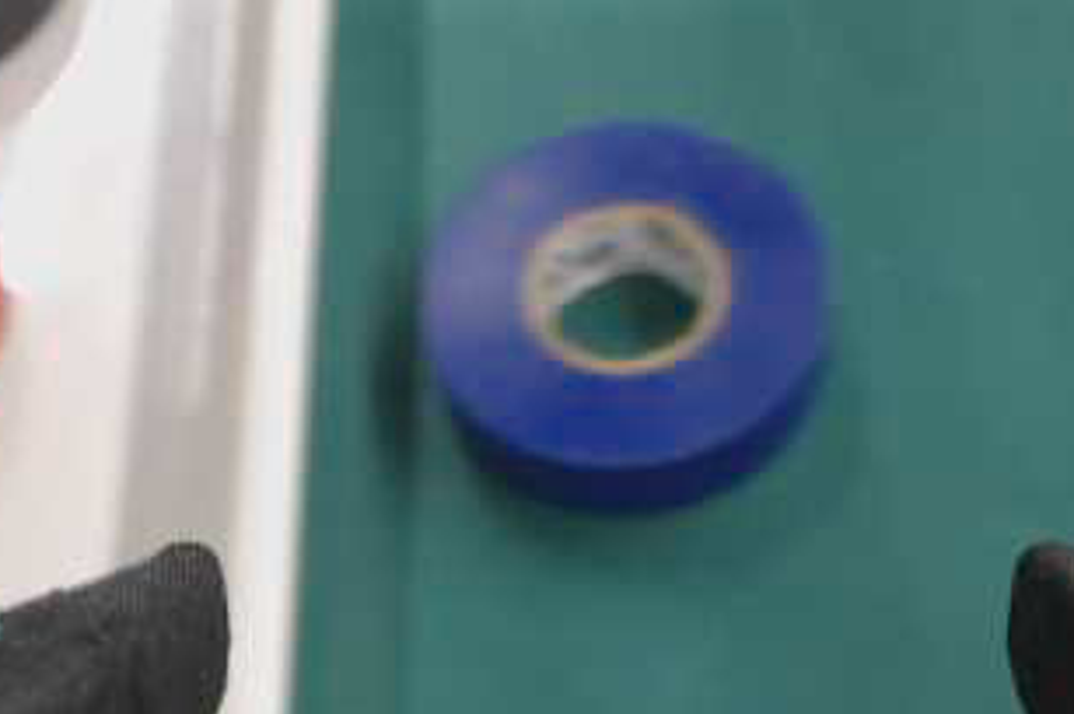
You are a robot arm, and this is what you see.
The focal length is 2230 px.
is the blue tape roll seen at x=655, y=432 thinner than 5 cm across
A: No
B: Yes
A
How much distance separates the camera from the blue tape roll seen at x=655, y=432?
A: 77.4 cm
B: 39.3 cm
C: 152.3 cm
B
